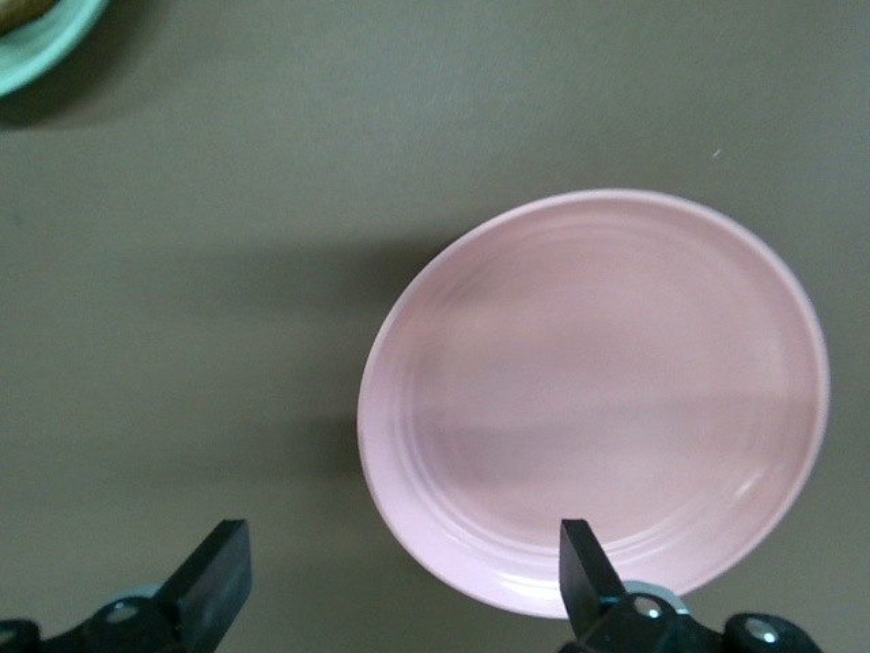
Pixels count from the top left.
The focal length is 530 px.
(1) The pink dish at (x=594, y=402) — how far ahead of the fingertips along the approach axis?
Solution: 83 mm.
